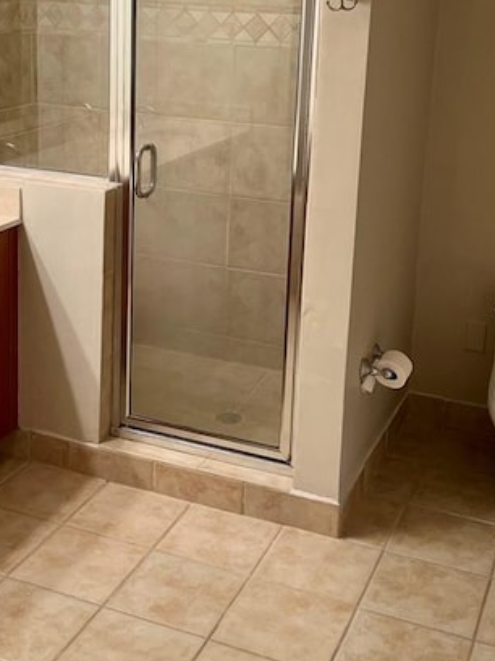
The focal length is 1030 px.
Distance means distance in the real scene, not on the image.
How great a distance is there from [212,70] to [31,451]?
4.73ft

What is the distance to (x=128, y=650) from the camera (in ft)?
8.82

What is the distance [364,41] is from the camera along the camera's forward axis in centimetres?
272

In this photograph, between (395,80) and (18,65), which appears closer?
(395,80)

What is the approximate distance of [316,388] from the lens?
3.11m

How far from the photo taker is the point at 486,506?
3488 millimetres

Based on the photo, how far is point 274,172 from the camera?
3.36 meters

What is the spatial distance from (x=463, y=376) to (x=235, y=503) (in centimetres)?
109

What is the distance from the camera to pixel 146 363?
3.62 meters

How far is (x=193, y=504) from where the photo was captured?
3.38m

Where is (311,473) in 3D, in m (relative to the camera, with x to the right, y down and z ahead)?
(0.19, 0.42, 3.21)

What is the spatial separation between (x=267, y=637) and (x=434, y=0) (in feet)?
6.81

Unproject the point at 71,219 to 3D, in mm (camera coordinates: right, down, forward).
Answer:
(-562, -354, 3249)

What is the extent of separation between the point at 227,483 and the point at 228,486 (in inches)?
0.4

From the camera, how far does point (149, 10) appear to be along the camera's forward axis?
127 inches

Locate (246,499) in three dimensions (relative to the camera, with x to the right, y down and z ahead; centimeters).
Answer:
(-1, 52, 331)

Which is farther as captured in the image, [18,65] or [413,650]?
[18,65]

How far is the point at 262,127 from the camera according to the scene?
3383 millimetres

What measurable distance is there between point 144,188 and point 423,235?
3.47 feet

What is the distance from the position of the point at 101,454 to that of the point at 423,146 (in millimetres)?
1540
